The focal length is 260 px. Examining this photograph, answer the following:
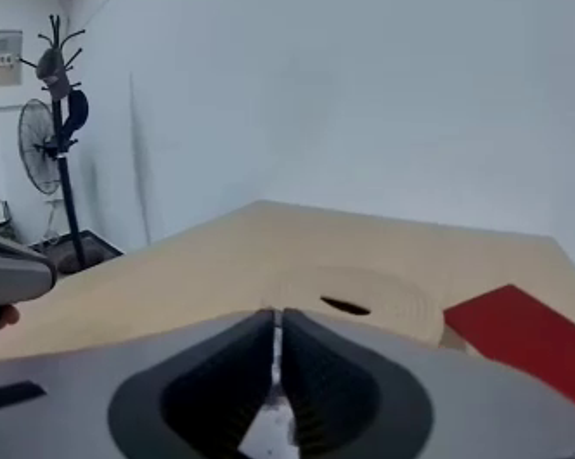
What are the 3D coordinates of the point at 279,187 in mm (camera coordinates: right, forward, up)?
(-29, 977, 156)

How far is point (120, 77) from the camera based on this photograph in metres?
1.322

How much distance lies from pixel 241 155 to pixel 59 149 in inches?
40.21

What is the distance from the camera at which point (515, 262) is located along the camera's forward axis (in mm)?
483

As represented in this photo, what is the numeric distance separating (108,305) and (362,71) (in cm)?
86.2

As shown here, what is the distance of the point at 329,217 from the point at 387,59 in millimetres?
509

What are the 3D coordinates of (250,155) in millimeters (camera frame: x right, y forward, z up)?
(-148, 996, 293)

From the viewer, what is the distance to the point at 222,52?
0.892m

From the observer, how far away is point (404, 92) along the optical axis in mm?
643

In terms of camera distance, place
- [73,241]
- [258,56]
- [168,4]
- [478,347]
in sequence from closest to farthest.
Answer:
[478,347] < [258,56] < [168,4] < [73,241]

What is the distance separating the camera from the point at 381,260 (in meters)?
0.558

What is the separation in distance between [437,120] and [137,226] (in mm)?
1837

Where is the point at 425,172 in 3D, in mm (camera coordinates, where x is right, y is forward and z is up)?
(400, 698, 155)

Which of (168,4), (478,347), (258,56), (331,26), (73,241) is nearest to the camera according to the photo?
(478,347)

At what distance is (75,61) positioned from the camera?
64.82 inches

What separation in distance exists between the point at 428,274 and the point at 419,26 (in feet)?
2.124

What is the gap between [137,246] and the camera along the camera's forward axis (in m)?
1.798

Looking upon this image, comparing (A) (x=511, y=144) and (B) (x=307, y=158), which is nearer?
(A) (x=511, y=144)

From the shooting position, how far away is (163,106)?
46.31 inches

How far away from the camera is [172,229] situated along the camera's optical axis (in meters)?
1.458

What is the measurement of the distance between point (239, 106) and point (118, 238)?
1690mm

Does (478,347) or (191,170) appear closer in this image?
(478,347)

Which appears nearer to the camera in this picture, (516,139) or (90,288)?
(90,288)
